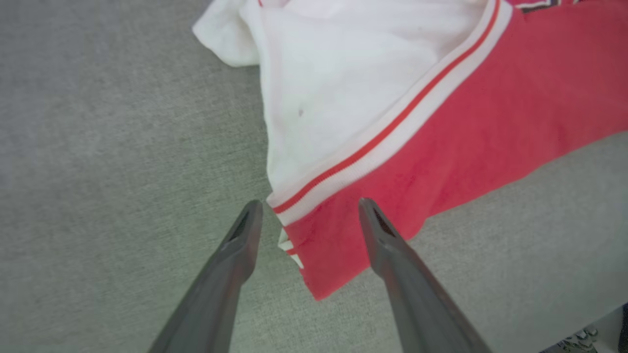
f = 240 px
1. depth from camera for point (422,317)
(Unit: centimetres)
5.8 centimetres
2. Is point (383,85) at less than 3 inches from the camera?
no
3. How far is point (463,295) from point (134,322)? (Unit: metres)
0.209 metres
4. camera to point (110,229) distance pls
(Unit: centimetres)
12.9 centimetres
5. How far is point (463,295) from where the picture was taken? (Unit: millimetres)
163 millimetres
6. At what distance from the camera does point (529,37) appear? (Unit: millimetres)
153 millimetres
